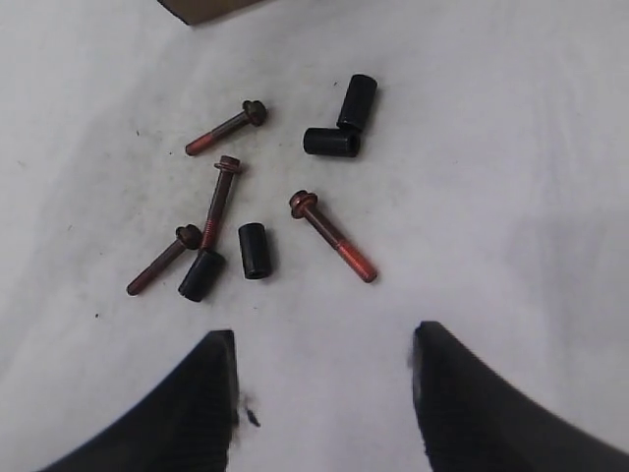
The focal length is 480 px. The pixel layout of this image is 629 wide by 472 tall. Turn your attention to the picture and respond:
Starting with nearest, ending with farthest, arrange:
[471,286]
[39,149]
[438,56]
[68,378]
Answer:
[471,286] → [438,56] → [68,378] → [39,149]

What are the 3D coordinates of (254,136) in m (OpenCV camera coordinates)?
(-0.047, -0.057, 0.351)

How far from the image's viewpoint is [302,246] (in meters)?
0.307

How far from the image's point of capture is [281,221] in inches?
12.58

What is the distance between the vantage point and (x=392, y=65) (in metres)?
0.312

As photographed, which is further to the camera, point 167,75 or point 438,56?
point 167,75

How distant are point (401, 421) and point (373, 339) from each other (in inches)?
1.70

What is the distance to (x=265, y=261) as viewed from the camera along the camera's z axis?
306 millimetres

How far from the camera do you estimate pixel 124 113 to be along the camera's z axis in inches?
16.73

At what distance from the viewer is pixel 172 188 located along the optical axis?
374 millimetres

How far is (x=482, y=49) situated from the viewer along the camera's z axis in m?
0.286

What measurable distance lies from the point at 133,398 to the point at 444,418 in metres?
0.302

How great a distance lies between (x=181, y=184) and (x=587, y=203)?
0.273 metres

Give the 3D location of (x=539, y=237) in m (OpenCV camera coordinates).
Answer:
(0.111, 0.011, 0.245)

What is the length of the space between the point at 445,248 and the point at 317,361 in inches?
3.89

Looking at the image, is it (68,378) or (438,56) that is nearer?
(438,56)

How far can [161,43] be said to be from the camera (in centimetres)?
42.7

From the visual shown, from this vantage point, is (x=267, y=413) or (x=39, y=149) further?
(x=39, y=149)

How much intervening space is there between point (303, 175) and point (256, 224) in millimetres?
45

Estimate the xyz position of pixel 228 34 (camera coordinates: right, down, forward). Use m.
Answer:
(-0.073, -0.145, 0.391)

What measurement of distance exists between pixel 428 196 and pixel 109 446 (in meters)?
0.231

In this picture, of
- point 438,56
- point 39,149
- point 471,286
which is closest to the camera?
point 471,286

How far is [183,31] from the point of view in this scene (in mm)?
418
